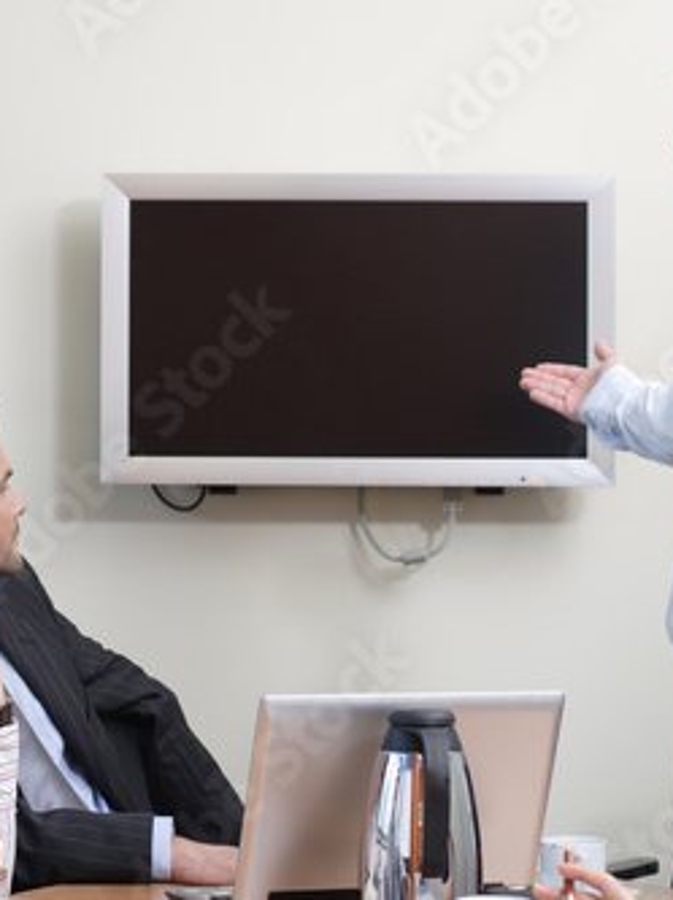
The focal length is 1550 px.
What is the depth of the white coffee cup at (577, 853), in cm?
258.7
